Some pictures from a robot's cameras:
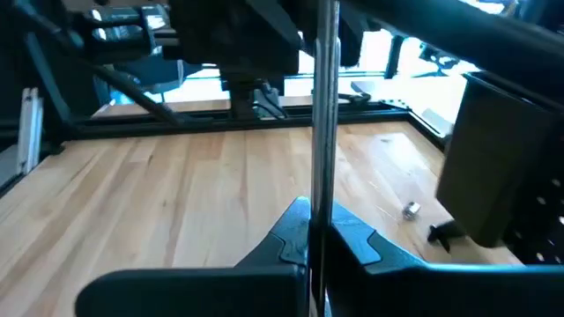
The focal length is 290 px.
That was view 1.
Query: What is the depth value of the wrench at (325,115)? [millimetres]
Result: 78
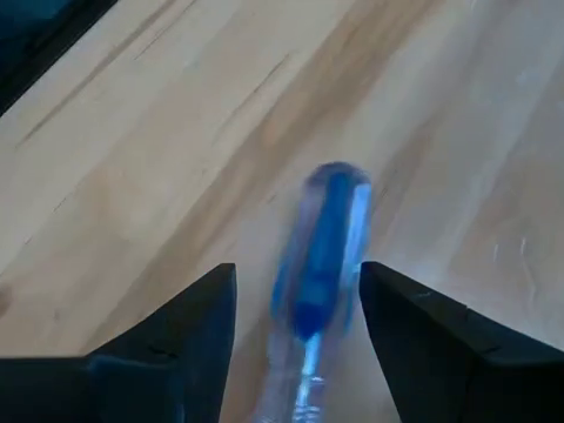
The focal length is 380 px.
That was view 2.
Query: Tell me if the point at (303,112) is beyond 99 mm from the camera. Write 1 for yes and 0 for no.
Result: 1
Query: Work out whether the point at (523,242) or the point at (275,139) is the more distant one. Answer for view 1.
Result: point at (275,139)
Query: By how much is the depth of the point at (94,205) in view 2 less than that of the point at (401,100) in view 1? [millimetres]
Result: 545
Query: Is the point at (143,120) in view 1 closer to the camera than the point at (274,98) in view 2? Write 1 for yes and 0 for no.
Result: 0
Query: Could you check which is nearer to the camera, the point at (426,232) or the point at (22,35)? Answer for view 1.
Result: point at (426,232)
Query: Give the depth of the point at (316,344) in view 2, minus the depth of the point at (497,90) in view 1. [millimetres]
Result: -97
